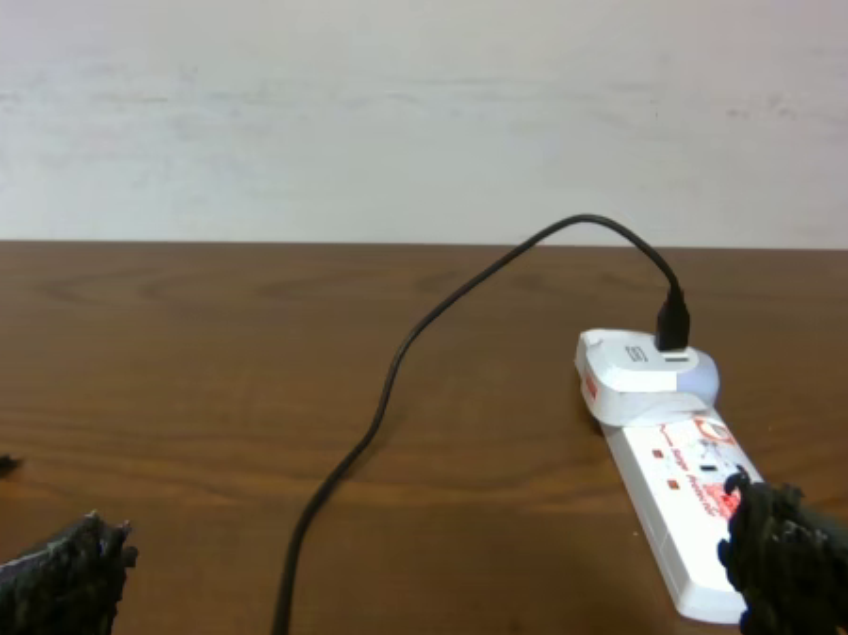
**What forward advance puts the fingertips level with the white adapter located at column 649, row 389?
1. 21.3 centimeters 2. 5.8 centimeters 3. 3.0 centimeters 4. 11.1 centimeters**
1

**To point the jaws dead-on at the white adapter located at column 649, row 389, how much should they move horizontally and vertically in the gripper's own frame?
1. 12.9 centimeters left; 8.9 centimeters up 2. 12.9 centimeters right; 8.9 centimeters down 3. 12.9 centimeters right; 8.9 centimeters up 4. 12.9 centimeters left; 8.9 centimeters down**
2

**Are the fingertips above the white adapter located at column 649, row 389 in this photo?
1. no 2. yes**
1

